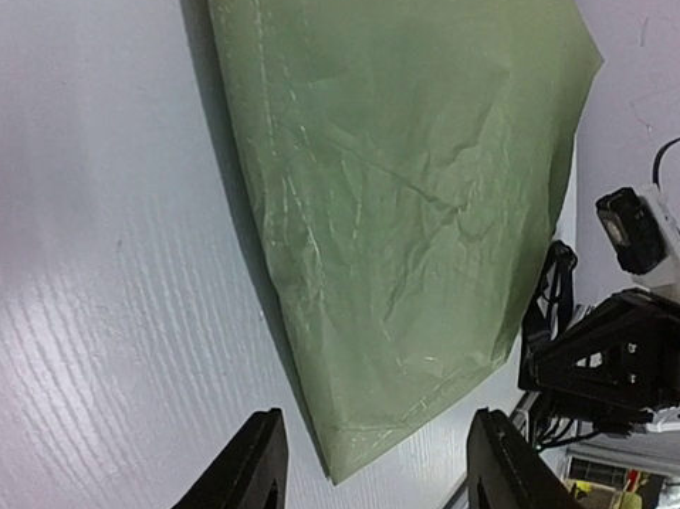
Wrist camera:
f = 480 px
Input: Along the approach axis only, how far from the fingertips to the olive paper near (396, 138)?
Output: That'd be 13.4 centimetres.
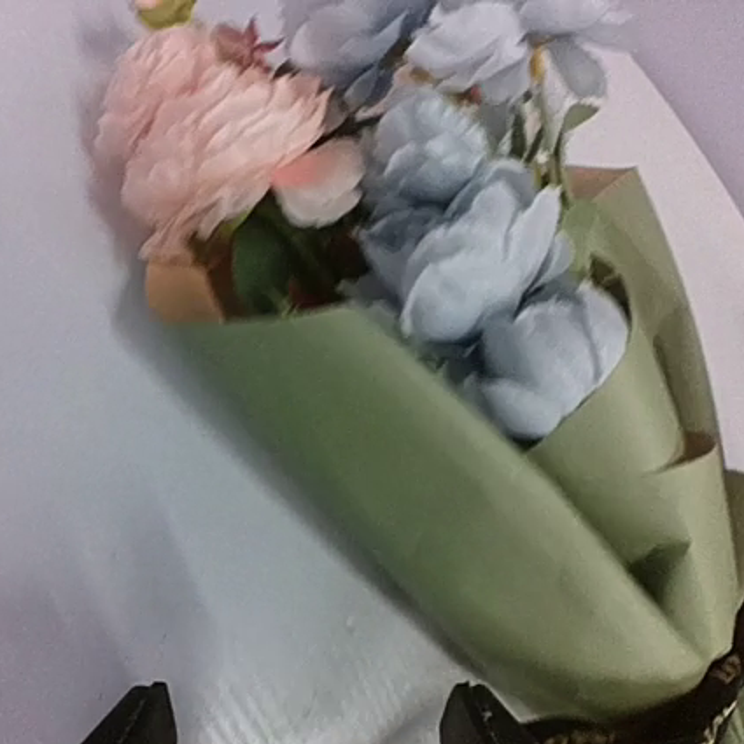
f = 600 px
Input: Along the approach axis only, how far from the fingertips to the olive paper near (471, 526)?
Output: That'd be 5.5 centimetres.
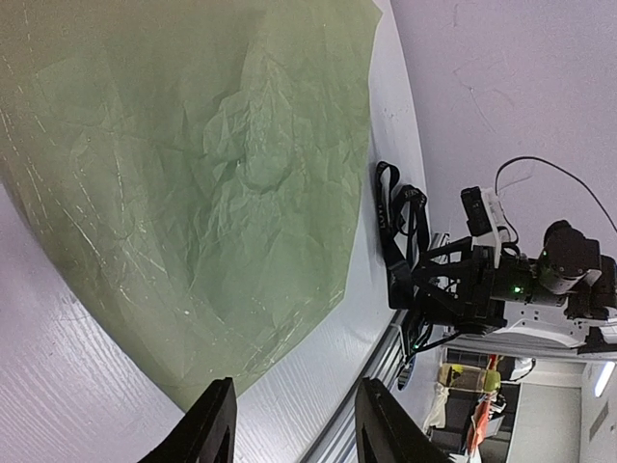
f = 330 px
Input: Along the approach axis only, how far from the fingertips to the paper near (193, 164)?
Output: That'd be 7.3 centimetres.
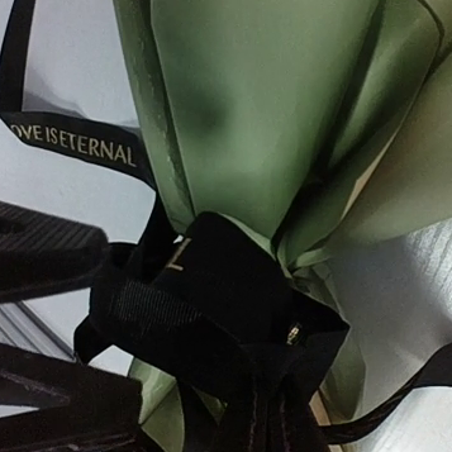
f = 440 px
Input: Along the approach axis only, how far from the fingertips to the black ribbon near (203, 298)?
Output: That'd be 1.1 centimetres.
